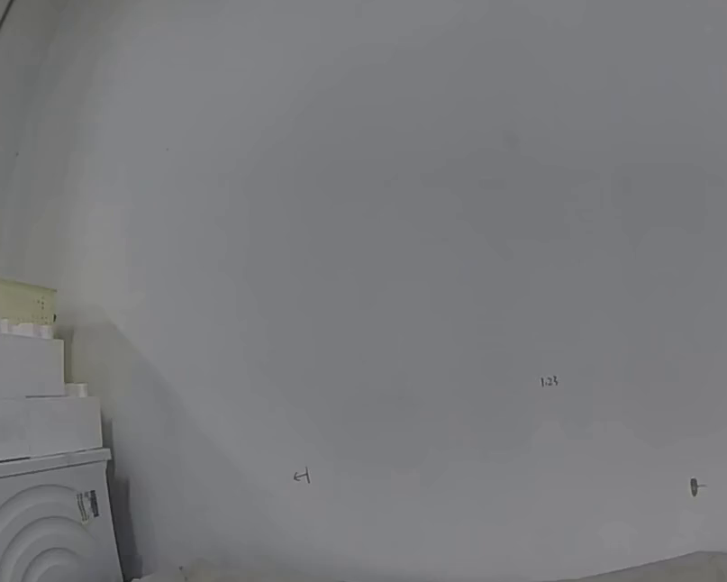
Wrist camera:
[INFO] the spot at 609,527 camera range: 98.9 centimetres
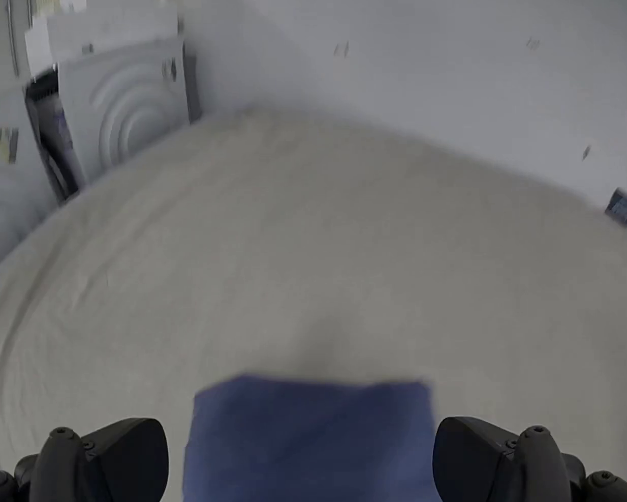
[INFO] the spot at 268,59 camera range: 96.9 centimetres
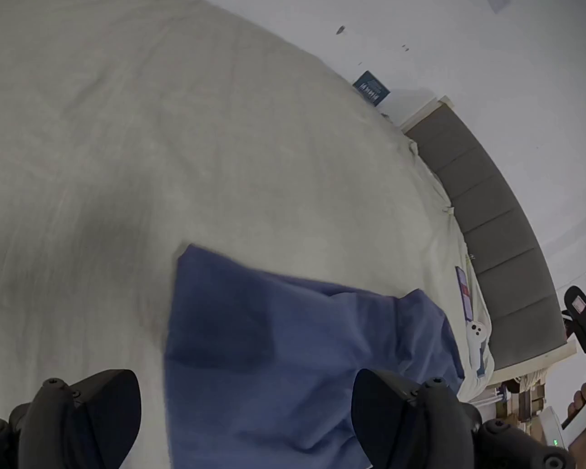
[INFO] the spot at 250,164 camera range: 26.1 centimetres
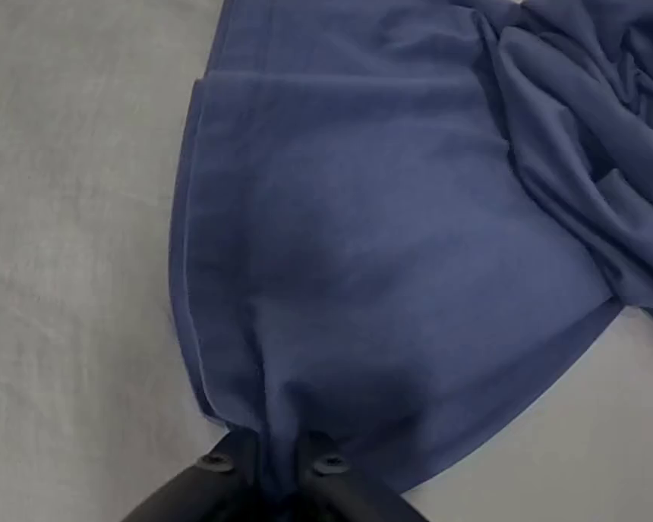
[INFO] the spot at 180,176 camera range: 14.4 centimetres
